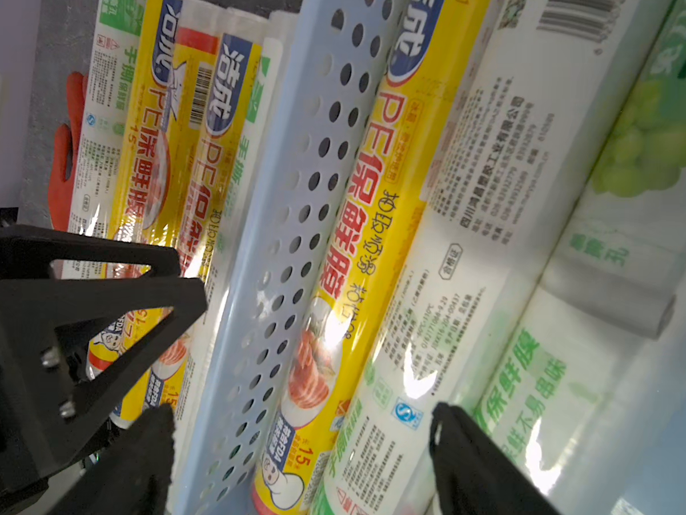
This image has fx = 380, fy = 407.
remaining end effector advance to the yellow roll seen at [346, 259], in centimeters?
8.9 cm
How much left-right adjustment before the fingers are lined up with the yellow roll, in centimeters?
right by 1.8 cm
